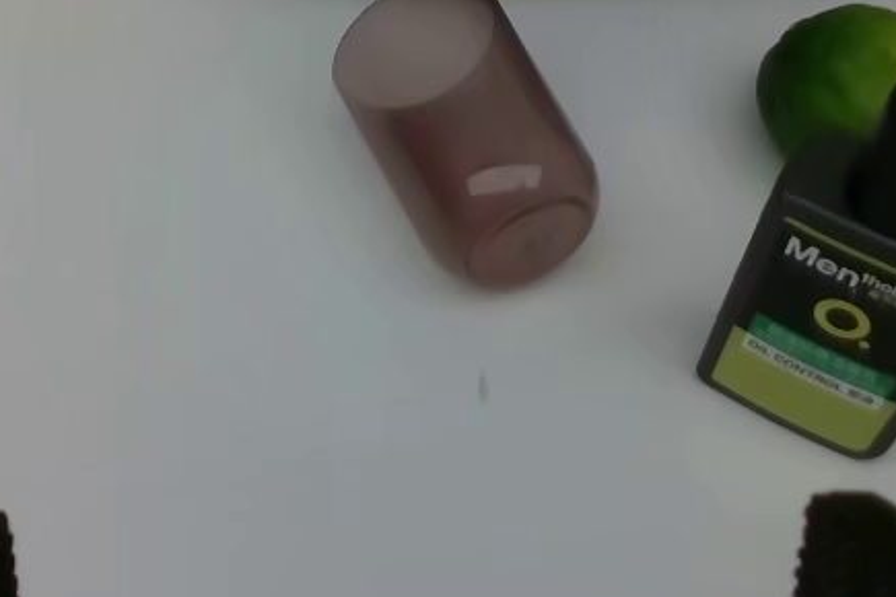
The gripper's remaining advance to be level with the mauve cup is 27.7 cm.
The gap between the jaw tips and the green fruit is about 36.9 cm.
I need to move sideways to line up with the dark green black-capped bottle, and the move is 13.2 cm to the right.
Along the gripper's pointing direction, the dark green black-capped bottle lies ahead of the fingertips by 20.1 cm.
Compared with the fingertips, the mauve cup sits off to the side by 3.6 cm to the right.
